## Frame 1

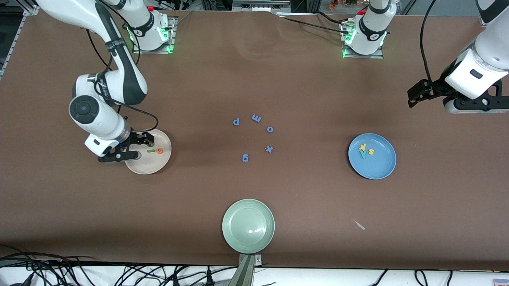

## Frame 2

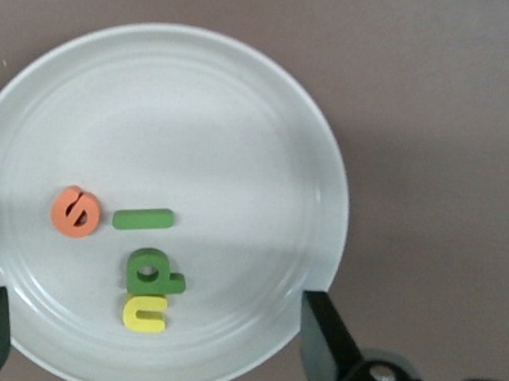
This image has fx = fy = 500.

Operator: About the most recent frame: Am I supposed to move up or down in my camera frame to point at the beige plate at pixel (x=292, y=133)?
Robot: up
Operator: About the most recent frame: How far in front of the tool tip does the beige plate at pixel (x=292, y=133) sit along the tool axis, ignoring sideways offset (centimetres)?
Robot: 9.8
